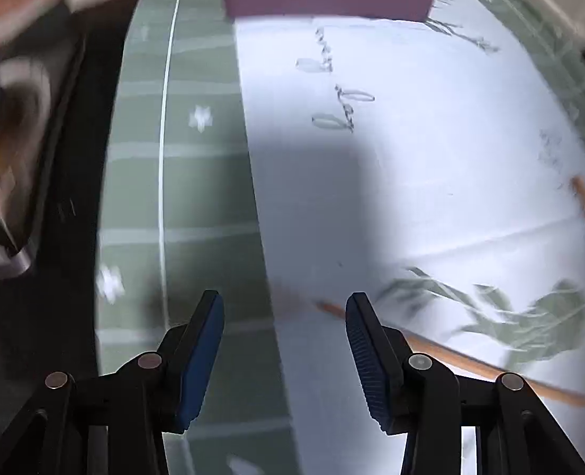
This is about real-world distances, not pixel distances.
Q1. Distance between pixel (457,126) and pixel (112,358) please
A1. 0.250 meters

Q2. Pixel (457,126) is less than 0.085 meters from camera, true?
A2. no

Q3. Does pixel (112,358) appear closer to the camera than pixel (485,332) in this picture?
A3. yes

Q4. Please determine how far apart pixel (93,9) and pixel (511,127) are.
A4. 0.403 meters

Q5. Which object has the greater depth, pixel (236,350) or pixel (93,9)?
A5. pixel (93,9)

Q6. Given pixel (480,46) and pixel (511,127), return the one farther from the camera.
A6. pixel (480,46)

